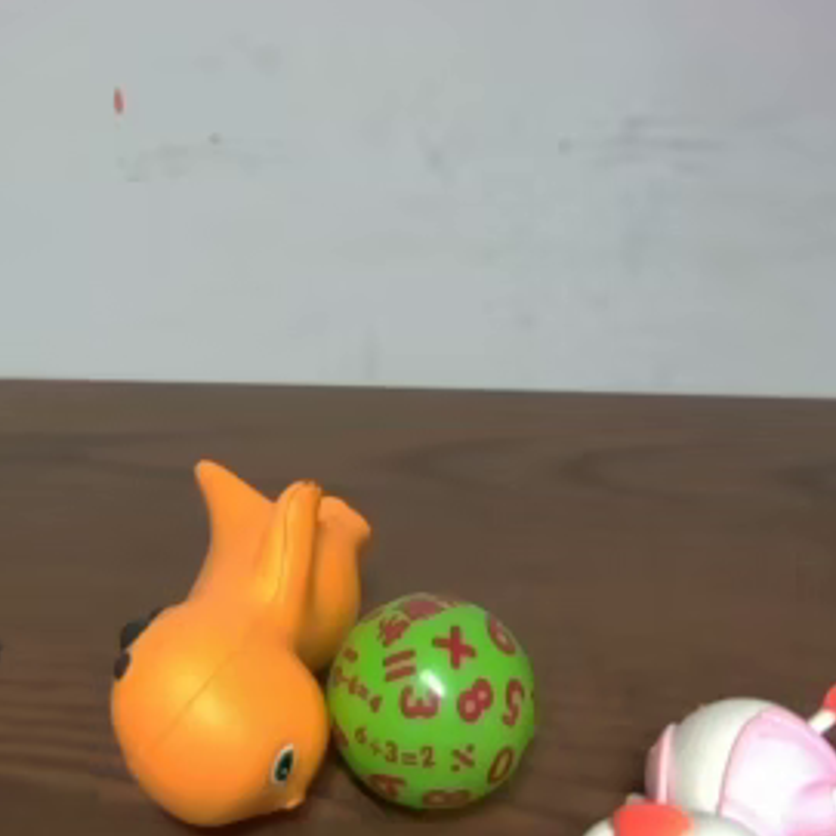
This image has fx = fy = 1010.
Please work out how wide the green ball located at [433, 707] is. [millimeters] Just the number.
64
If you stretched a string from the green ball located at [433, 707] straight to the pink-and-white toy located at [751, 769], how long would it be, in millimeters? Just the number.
88
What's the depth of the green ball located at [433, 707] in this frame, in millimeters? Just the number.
294
